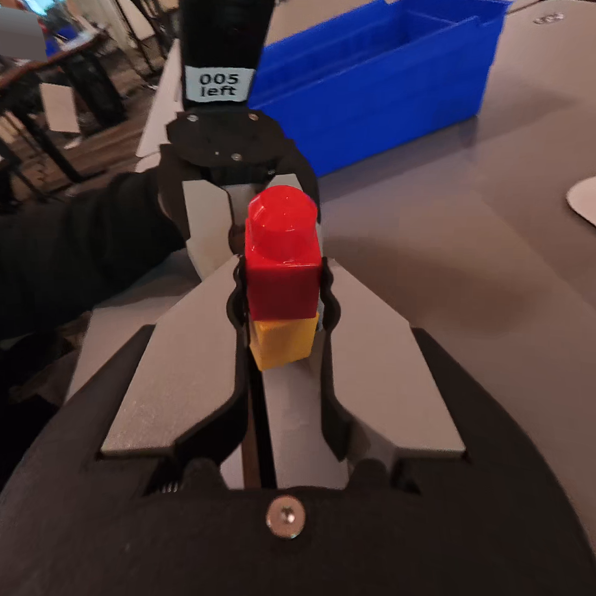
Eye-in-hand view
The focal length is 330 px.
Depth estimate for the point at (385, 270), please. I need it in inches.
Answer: 11 in.
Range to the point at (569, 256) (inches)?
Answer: 10 in.
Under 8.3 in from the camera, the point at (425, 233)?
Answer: No.
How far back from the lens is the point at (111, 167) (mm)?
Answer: 2743 mm.
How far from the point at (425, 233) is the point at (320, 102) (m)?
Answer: 0.17 m.
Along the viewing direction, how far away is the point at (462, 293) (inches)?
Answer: 10 in.
